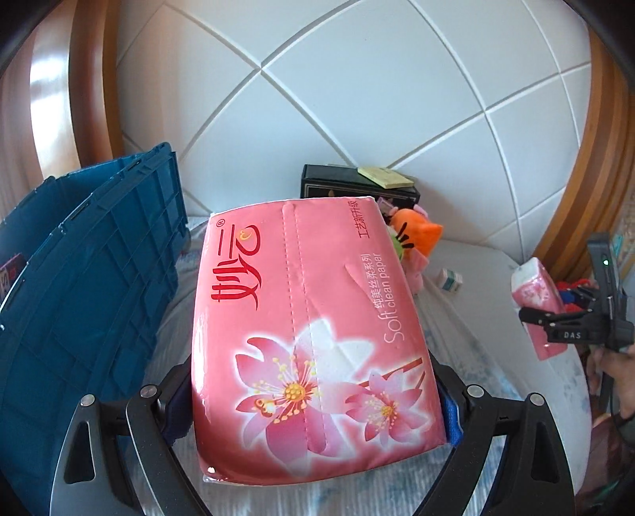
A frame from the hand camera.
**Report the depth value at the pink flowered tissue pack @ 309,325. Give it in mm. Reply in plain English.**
From the look of it, the pink flowered tissue pack @ 309,325 is 90 mm from the camera.

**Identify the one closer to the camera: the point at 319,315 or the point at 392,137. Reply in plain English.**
When the point at 319,315 and the point at 392,137 are compared by distance to the camera, the closer is the point at 319,315.

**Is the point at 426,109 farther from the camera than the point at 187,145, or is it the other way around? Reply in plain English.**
Between the point at 426,109 and the point at 187,145, the one lying at greater depth is the point at 187,145.

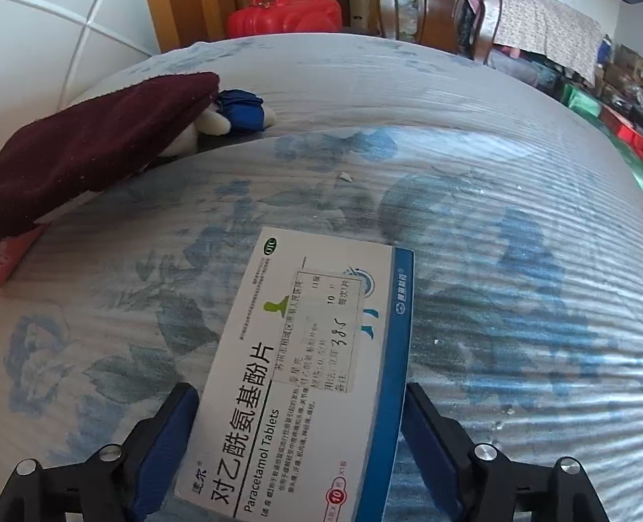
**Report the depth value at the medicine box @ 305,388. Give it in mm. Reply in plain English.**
From the look of it, the medicine box @ 305,388 is 105 mm from the camera.

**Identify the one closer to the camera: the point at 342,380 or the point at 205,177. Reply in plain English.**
When the point at 342,380 and the point at 205,177 are compared by distance to the camera, the closer is the point at 342,380.

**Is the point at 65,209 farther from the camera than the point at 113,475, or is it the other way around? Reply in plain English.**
Between the point at 65,209 and the point at 113,475, the one lying at greater depth is the point at 65,209.

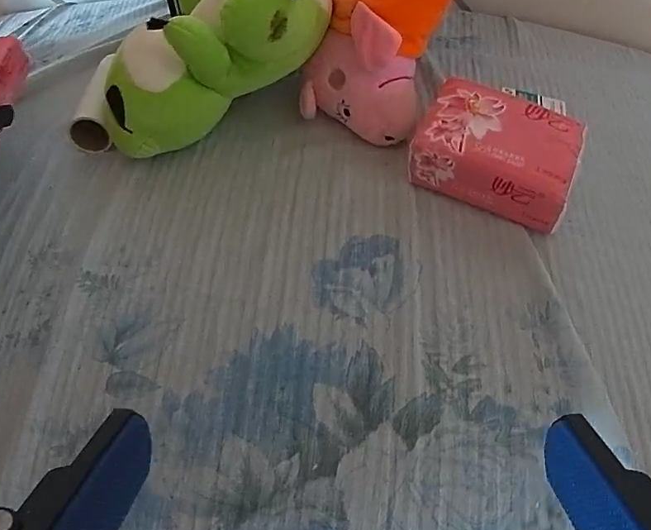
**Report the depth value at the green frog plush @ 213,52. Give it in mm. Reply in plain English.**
From the look of it, the green frog plush @ 213,52 is 333 mm from the camera.

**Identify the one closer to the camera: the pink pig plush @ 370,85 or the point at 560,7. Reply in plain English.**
When the pink pig plush @ 370,85 and the point at 560,7 are compared by distance to the camera, the closer is the pink pig plush @ 370,85.

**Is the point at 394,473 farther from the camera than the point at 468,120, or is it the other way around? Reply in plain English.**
Between the point at 394,473 and the point at 468,120, the one lying at greater depth is the point at 468,120.

